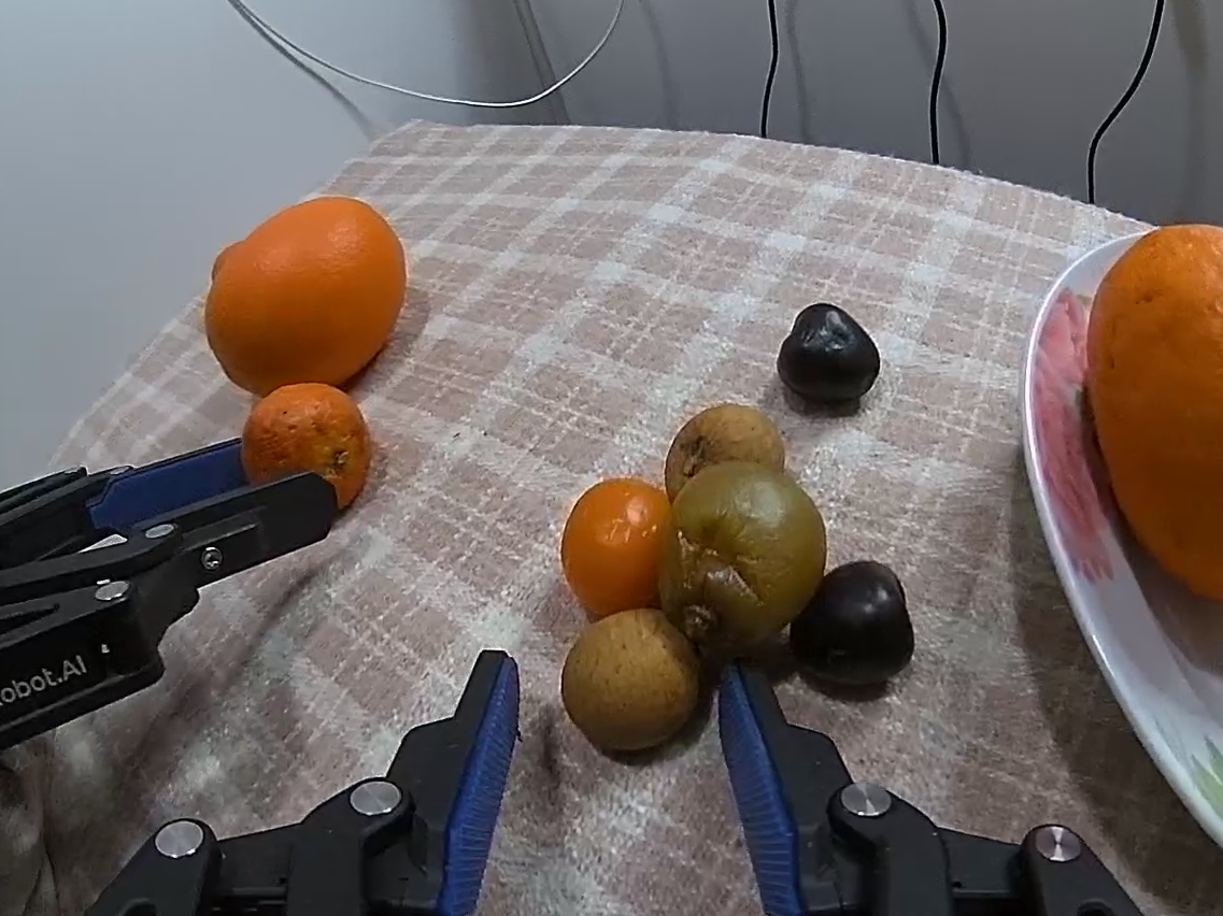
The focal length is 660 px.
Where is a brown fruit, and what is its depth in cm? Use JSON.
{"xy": [631, 680], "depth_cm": 11.3}
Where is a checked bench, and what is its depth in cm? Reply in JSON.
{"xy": [608, 237], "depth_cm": 23.0}
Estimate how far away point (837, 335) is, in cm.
15.0
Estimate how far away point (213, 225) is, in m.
0.321
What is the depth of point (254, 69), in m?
0.294
